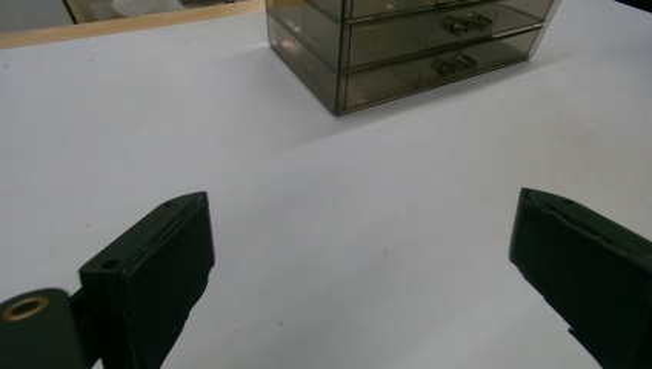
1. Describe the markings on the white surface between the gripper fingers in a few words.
Plain with a few tiny dark specks
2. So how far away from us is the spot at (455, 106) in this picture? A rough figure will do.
Around 28cm
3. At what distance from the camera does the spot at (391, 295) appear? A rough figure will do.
Around 17cm
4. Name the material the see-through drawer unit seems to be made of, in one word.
Plastic
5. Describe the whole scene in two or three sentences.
A smoky, see-through set of drawers stands near the top of a mostly empty white surface. Two dark gripper fingers reach in from the left and right sides. A light wood-coloured edge runs along the upper left, with a whitish object partly visible beyond it.
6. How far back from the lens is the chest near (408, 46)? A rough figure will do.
Around 25cm
